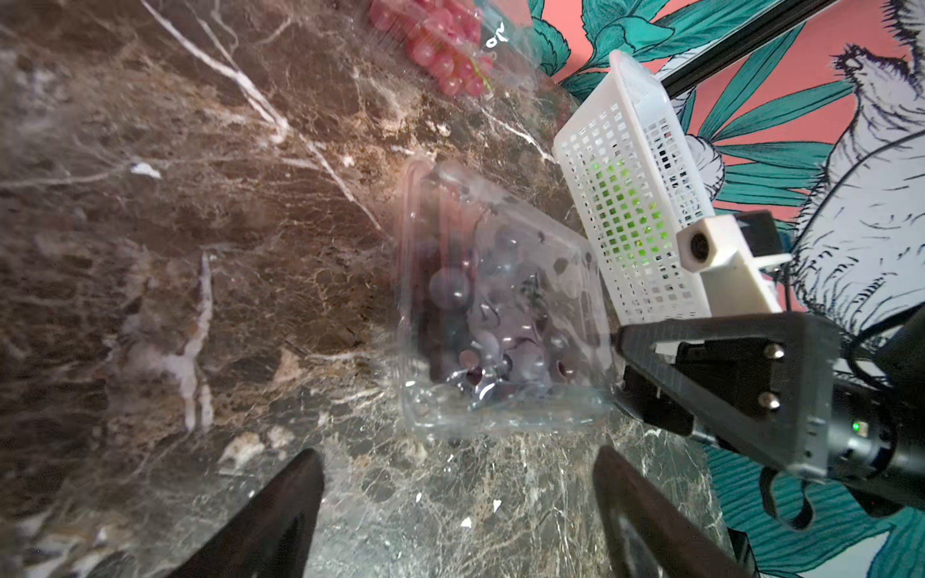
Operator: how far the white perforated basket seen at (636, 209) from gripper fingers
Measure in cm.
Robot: 34.1 cm
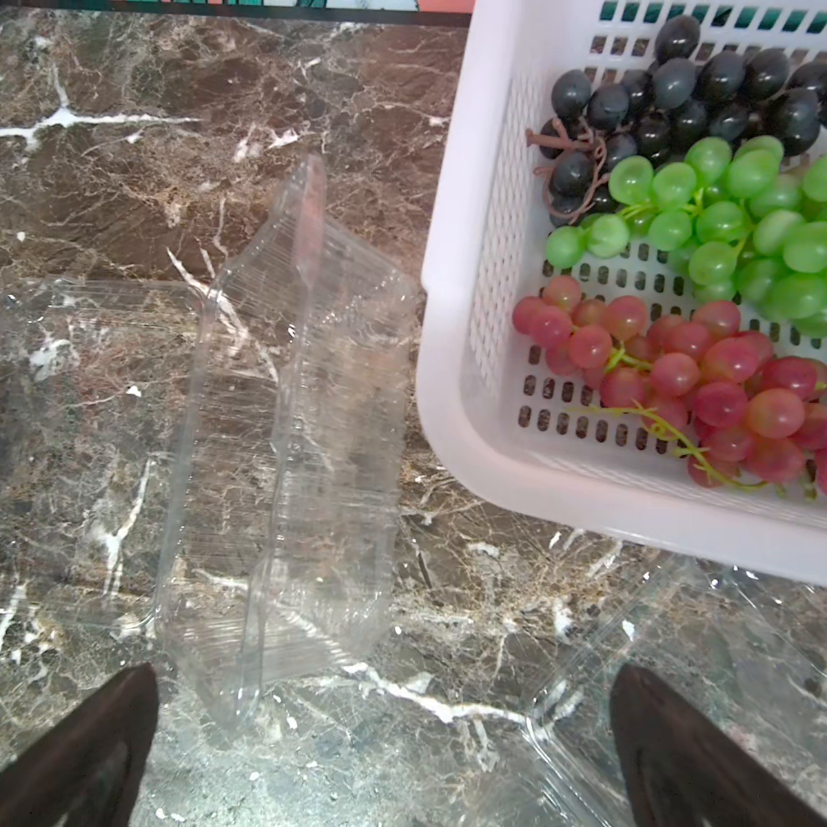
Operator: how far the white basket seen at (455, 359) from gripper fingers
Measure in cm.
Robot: 9.3 cm
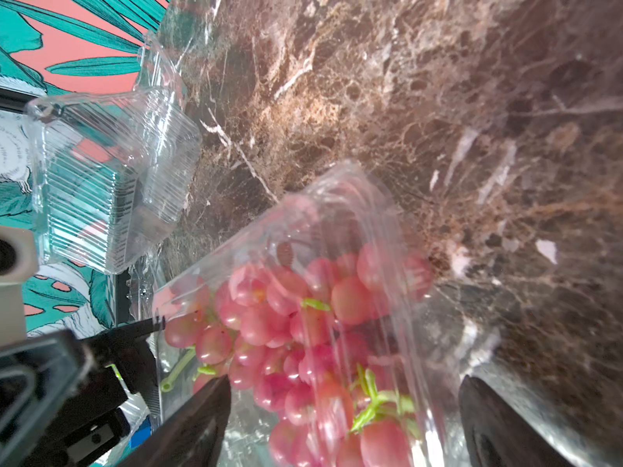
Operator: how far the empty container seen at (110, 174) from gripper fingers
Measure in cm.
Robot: 24.5 cm
